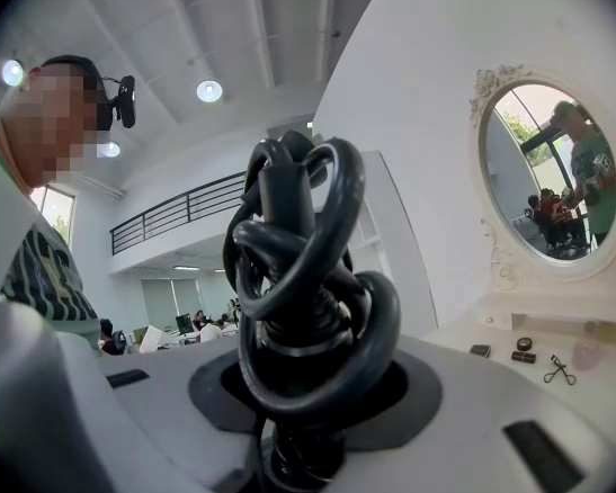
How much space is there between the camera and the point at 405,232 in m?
1.074

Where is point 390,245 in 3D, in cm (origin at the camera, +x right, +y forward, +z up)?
(54.6, 106.1, 0.3)

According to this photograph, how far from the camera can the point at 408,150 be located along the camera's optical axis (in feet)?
2.804

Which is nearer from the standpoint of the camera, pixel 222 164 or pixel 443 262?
pixel 443 262

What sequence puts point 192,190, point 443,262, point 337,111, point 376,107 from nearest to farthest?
point 443,262 → point 376,107 → point 337,111 → point 192,190

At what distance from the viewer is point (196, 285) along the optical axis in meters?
5.889

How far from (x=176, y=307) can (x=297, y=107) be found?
787.4 cm

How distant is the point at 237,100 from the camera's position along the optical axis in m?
3.817

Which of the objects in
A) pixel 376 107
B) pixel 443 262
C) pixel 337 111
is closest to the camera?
pixel 443 262

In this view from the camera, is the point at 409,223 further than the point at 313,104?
No

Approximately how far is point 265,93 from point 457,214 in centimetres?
565.7

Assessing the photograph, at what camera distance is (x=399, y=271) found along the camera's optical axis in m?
1.036

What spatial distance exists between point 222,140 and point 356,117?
13.371 ft

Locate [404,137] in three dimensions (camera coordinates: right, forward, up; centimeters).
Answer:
(58.3, 84.1, 66.3)

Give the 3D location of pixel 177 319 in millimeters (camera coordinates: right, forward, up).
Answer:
(-4856, 5211, -2688)

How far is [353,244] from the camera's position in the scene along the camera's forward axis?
5.854 feet

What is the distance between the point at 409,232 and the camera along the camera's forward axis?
3.525 feet

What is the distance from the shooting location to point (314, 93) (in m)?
3.900

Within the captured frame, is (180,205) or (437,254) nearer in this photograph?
(437,254)

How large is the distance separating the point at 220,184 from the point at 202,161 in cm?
102.1

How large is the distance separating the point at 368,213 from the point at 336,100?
1.374 meters

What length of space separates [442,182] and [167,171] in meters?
5.832

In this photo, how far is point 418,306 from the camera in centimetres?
100.0
